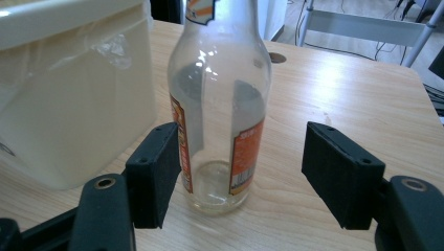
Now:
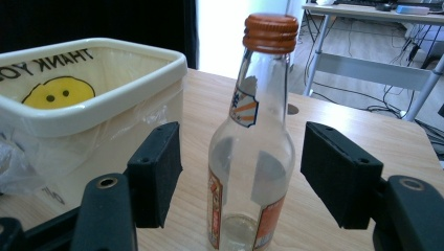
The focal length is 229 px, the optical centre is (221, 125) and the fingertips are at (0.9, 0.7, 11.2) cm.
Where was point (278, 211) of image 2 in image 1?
[255, 143]
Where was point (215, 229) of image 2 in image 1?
[185, 170]
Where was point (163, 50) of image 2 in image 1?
out of view
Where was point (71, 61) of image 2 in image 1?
out of view
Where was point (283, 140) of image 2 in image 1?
[253, 47]
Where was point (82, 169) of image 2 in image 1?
[18, 106]
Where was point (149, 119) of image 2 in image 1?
[100, 48]
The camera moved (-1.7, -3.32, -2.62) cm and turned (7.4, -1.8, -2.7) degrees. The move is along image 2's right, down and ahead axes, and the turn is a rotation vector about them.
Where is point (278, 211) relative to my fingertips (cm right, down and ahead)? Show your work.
Same point in image 1: (255, 143)
Lens distortion: small
Corrected for the turn = (255, 143) rotated by (-7.4, 1.8, 2.7) degrees = (262, 175)
Disparity in y = 175 − 211 = -36 px
Pixels from centre = 175 − 125 = 50 px
Depth = (focal length × move down − pixels from centre × move ahead) / disparity = (229 × (-3.32) − 50 × (-2.62)) / (-36) = (-760.28 − (-131)) / (-36) = -629.28 / (-36) = 17.5 cm
Right of the camera = (x − centre x) × depth / focal length = (278 − 221) × 17.5 / 229 = 4.4 cm
Down from the camera = (y − centre y) × depth / focal length = (211 − 125) × 17.5 / 229 = 6.6 cm
Offset = (right, down, depth) − fingertips = (4.4, 6.6, 17.5) − (0.9, 0.7, 11.2) = (3.5, 5.9, 6.3) cm
Would the fingertips close on that exact spot? no
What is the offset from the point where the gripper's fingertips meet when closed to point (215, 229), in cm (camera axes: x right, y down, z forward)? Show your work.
Same point in image 1: (185, 170)
Lens distortion: small
Corrected for the turn = (185, 170) rotated by (-7.4, 1.8, 2.7) degrees = (188, 200)
Disparity in y = 200 − 229 = -29 px
Pixels from centre = 200 − 125 = 75 px
Depth = (focal length × move down − pixels from centre × move ahead) / disparity = (229 × (-3.32) − 75 × (-2.62)) / (-29) = (-760.28 − (-196.5)) / (-29) = -563.78 / (-29) = 19.4 cm
Right of the camera = (x − centre x) × depth / focal length = (215 − 221) × 19.4 / 229 = -0.5 cm
Down from the camera = (y − centre y) × depth / focal length = (229 − 125) × 19.4 / 229 = 8.8 cm
Offset = (right, down, depth) − fingertips = (-0.5, 8.8, 19.4) − (0.9, 0.7, 11.2) = (-1.4, 8.1, 8.2) cm
Would the fingertips close on that exact spot? no
